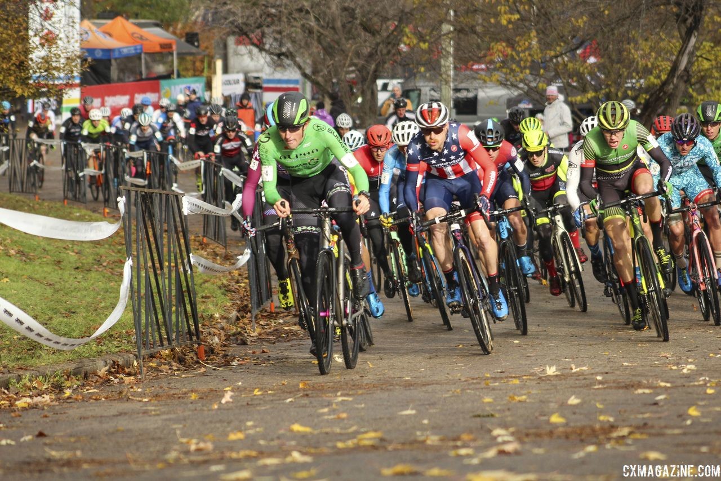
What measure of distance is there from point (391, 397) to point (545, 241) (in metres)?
5.49

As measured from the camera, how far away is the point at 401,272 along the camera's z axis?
12.5m

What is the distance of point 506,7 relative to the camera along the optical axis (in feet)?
74.4

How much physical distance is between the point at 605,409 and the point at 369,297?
14.4 feet

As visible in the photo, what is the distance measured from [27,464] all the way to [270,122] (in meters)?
4.52

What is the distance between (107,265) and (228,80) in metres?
29.5

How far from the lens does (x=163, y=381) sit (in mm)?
8750

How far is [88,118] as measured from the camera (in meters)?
27.2

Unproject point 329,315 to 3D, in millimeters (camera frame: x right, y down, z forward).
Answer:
(-237, 568, 8703)

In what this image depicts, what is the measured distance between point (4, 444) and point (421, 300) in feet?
26.7

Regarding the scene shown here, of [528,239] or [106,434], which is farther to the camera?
[528,239]

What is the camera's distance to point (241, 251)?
59.0 ft

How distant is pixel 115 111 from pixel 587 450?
128 ft

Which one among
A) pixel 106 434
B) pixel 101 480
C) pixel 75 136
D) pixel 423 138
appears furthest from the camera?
pixel 75 136

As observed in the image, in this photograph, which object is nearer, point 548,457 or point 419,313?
point 548,457

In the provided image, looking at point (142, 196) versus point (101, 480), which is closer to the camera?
point (101, 480)

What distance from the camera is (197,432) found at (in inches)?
253

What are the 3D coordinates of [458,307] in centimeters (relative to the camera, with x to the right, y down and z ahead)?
(84, 57, 985)

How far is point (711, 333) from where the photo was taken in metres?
10.1

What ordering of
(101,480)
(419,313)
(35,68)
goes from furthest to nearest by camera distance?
(35,68), (419,313), (101,480)

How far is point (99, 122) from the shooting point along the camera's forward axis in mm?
26453

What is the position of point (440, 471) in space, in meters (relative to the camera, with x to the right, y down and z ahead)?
(0.36, 1.03, 5.14)

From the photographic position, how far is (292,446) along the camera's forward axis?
233 inches
